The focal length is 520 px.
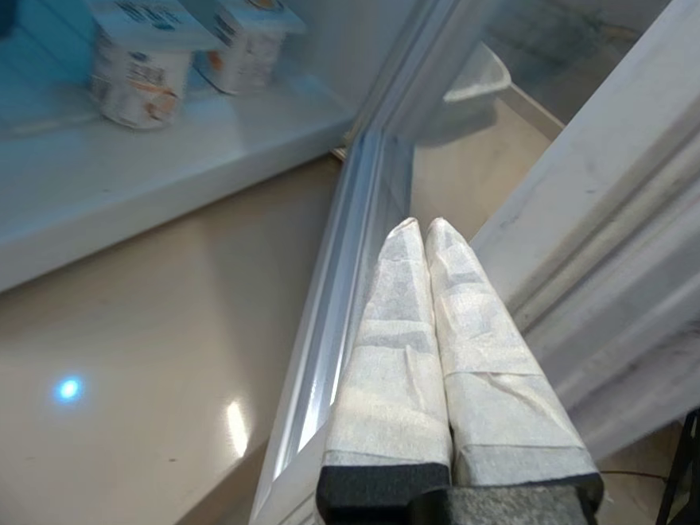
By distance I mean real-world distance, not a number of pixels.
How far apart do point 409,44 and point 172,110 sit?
0.180 m

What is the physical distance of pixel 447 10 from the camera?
0.365 meters

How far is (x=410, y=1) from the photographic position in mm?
384

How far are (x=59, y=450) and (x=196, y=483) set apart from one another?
0.218 feet

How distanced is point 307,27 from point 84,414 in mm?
328

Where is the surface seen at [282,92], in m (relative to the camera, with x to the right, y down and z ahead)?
(-0.056, -0.145, 0.448)

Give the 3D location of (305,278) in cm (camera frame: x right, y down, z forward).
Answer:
(-3.2, 1.2, 39.8)

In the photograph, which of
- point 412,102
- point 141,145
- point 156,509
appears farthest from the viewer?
point 412,102

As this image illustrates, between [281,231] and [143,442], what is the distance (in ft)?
0.636

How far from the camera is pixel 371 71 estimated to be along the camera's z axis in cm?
42.6

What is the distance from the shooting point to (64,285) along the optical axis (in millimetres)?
312

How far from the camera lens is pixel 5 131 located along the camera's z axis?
0.297 meters

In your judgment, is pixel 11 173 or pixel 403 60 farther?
pixel 403 60

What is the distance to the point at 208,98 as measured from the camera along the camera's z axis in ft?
1.284

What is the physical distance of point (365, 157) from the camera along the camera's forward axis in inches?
17.11

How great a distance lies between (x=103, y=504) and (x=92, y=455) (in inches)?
0.98

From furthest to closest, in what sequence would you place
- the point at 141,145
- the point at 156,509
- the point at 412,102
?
the point at 412,102
the point at 141,145
the point at 156,509

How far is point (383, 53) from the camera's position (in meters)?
0.415

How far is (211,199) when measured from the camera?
1.237 feet

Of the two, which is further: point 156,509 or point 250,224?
point 250,224

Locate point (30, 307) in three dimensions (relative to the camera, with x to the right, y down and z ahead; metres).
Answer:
(-0.175, 0.025, 0.296)

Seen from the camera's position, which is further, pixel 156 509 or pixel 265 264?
pixel 265 264

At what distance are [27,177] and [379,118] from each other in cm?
26.1
